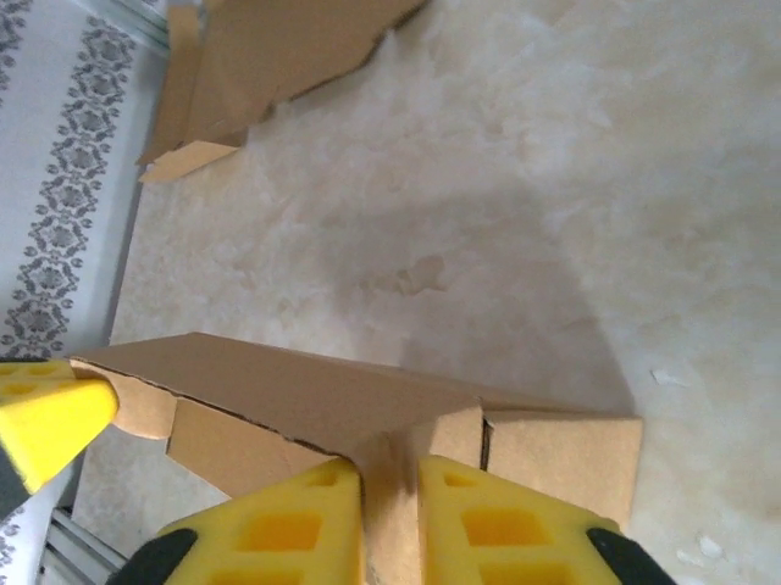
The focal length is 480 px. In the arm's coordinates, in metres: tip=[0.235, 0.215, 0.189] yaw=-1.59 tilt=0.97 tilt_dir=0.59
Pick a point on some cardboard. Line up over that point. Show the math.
Cardboard: at (250, 414)
Going straight down, the gripper lands at: (396, 478)
Offset right in the picture ≈ -0.036 m
Offset up in the picture ≈ 0.013 m
Picture right, in the arm's axes = (cos(yaw), sin(yaw)) = (cos(-1.59), sin(-1.59)) = (-0.019, -1.000)
Picture up, in the arm's axes = (-sin(yaw), cos(yaw)) = (1.000, -0.019)
Move = offset right * picture right + offset up * picture up = -0.036 * (-0.019, -1.000) + 0.013 * (1.000, -0.019) = (0.014, 0.036) m
Goal = tip + move = (0.235, 0.215) + (0.014, 0.036) = (0.249, 0.251) m
Length of the move = sqrt(0.014^2 + 0.036^2) = 0.039 m
Lined up to begin with (within 0.02 m)? 0.039 >= 0.02, so no
